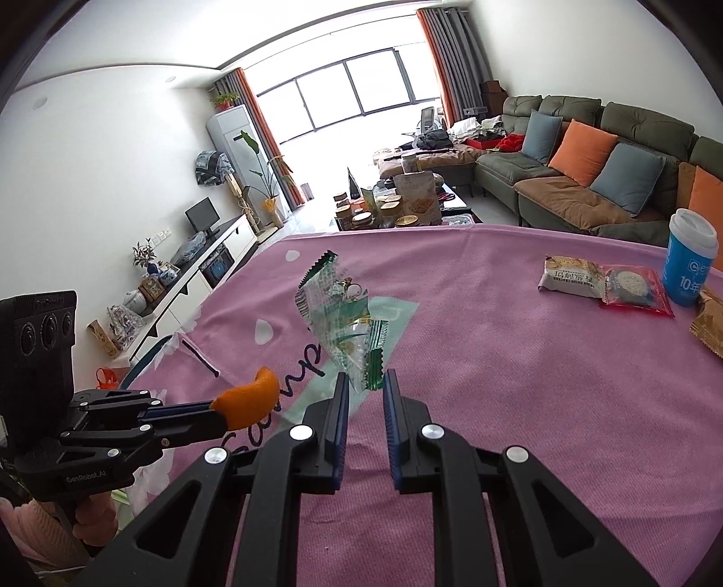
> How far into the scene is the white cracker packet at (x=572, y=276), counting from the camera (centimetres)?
Looks like 18.2 cm.
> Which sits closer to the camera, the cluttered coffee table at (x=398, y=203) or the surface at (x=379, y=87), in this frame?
The cluttered coffee table at (x=398, y=203), it seems.
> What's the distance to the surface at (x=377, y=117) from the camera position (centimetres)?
I'd say 390.7 cm.
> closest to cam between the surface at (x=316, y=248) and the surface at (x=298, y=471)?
It's the surface at (x=298, y=471).
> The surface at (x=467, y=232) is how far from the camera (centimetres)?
Its depth is about 28.7 cm.
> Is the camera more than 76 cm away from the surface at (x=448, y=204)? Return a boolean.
True
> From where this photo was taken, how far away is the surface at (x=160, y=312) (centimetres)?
Somewhere near 150.3 cm.
